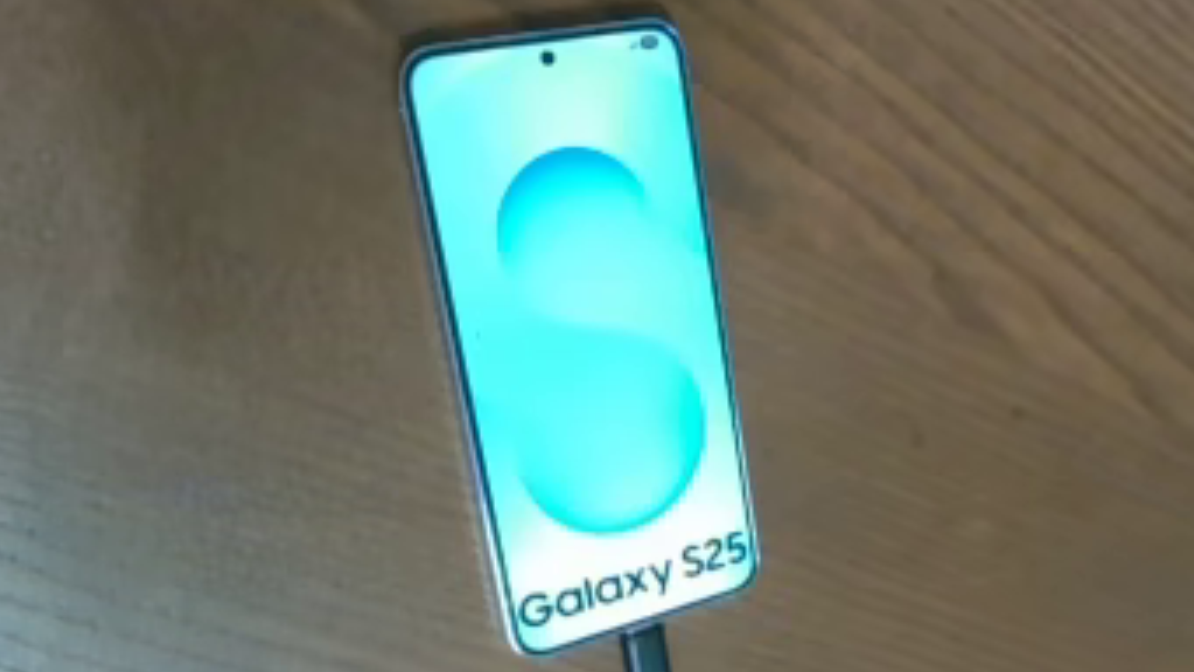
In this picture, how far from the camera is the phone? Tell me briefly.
In camera coordinates, the phone has a depth of 261 millimetres.
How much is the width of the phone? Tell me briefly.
The phone is roughly 68 millimetres across.
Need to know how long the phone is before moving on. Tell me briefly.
From one end to the other, the phone is roughly 145 millimetres.
